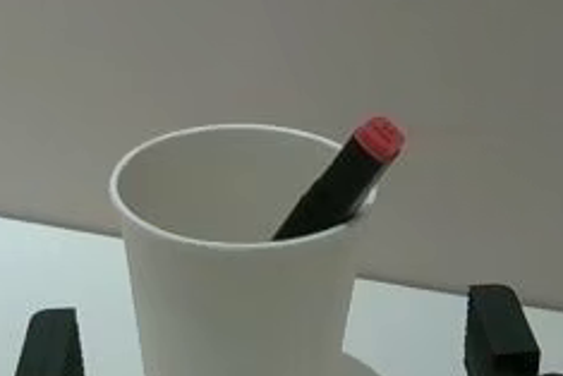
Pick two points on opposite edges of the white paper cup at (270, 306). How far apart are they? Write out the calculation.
Real size ~ 6.6 cm
Edge pixels: (141, 331), (350, 292)
Apparent size = sqrt((350 - 141)**2 + (331 - 292)**2) = 213 px
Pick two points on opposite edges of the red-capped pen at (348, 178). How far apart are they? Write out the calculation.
Real size ~ 4.3 cm
Edge pixels: (303, 236), (391, 126)
Apparent size = sqrt((391 - 303)**2 + (236 - 126)**2) = 141 px
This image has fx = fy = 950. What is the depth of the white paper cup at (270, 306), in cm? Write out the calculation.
Depth = focal length * real size / apparent size = 950 * 6.6 / 213 = 29.4 cm
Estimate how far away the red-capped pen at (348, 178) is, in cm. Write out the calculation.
Depth = focal length * real size / apparent size = 950 * 4.3 / 141 = 29.0 cm
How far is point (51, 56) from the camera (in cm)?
45.8
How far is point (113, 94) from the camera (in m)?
0.455
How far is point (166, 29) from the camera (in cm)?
43.4
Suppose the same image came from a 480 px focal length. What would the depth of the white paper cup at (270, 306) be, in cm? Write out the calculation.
Depth = focal length * real size / apparent size = 480 * 6.6 / 213 = 14.9 cm
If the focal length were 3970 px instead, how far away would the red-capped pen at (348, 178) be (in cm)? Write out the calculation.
Depth = focal length * real size / apparent size = 3970 * 4.3 / 141 = 121.1 cm
